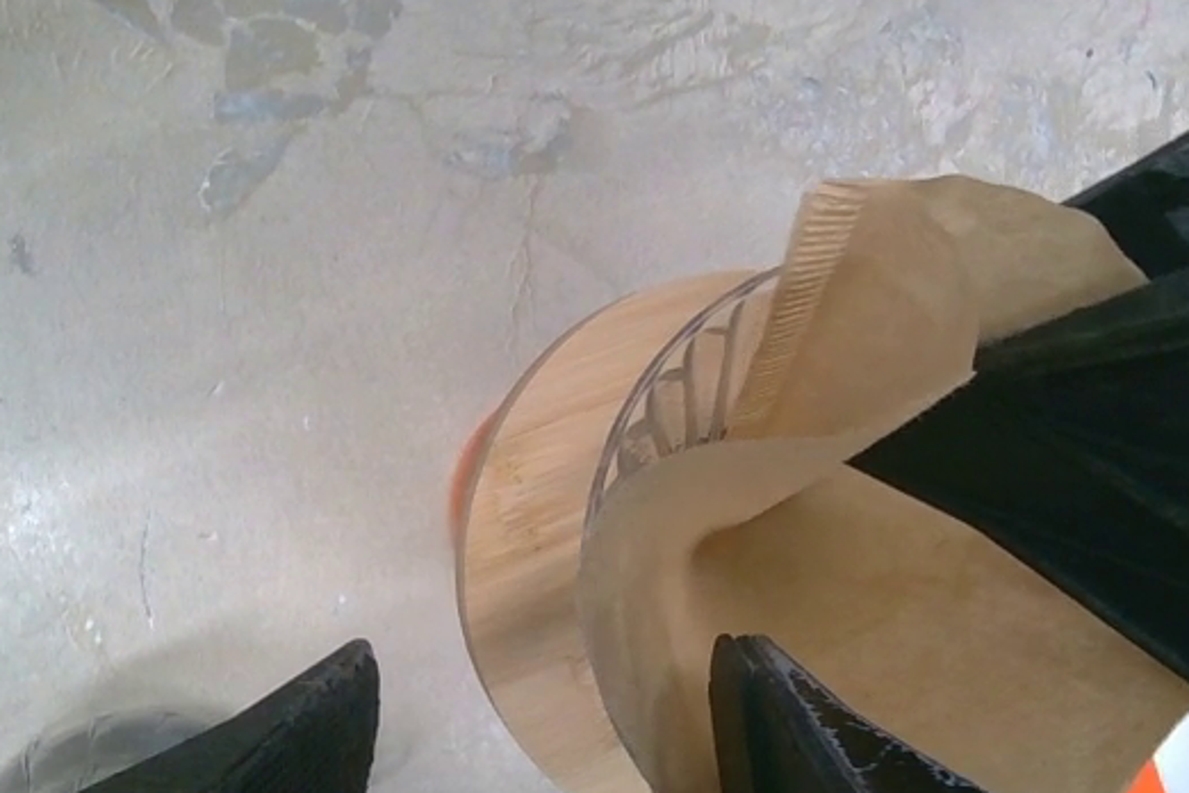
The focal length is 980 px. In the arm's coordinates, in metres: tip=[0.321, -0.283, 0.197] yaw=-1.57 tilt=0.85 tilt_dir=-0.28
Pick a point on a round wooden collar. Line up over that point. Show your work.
Round wooden collar: at (534, 536)
Where the gripper would land: (505, 609)
Offset right in the image ≈ 0.006 m
Offset up in the image ≈ 0.014 m
Image right, in the arm's axes = (cos(yaw), sin(yaw)) = (cos(-1.57), sin(-1.57)) = (0.001, -1.000)
Image up, in the arm's axes = (-sin(yaw), cos(yaw)) = (1.000, 0.001)
Move = offset right · image right + offset up · image up = 0.006 · (0.001, -1.000) + 0.014 · (1.000, 0.001) = (0.014, -0.006) m
Goal = tip + move = (0.321, -0.283) + (0.014, -0.006) = (0.335, -0.289) m
Length of the move = √(0.014² + (-0.006)²) = 0.015 m
Lined up before the move (within 0.02 m)? 0.015 < 0.02, so yes
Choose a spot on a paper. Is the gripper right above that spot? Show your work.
Paper: at (909, 620)
Where the gripper would land: (505, 609)
Offset right in the image ≈ 0.058 m
Offset up in the image ≈ 0.002 m
Image right, in the arm's axes = (cos(yaw), sin(yaw)) = (cos(-1.57), sin(-1.57)) = (0.001, -1.000)
Image up, in the arm's axes = (-sin(yaw), cos(yaw)) = (1.000, 0.001)
Move = offset right · image right + offset up · image up = 0.058 · (0.001, -1.000) + 0.002 · (1.000, 0.001) = (0.002, -0.058) m
Goal = tip + move = (0.321, -0.283) + (0.002, -0.058) = (0.323, -0.341) m
Length of the move = √(0.002² + (-0.058)²) = 0.058 m
Lined up (within 0.02 m)? 0.058 ≥ 0.02, so no
